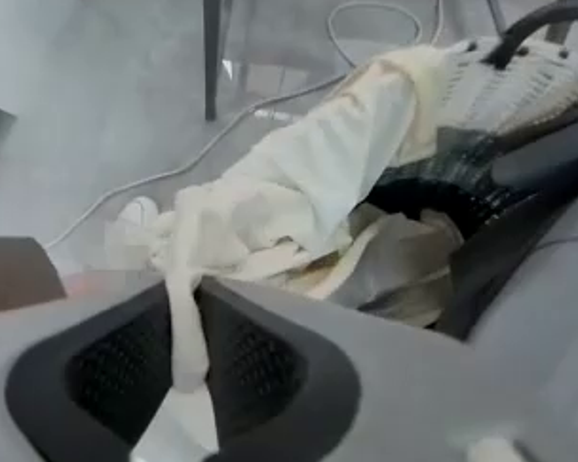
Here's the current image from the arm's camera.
The depth of the spot at (428,23) exceeds that of the spot at (210,52) by 218 millimeters.
The spot at (210,52) and the spot at (57,257) are 731 millimeters apart.
The 3D distance between the spot at (428,23) and the spot at (78,4) comes to 1209 millimeters.
The distance from the camera to the spot at (194,103) is 623 millimeters.
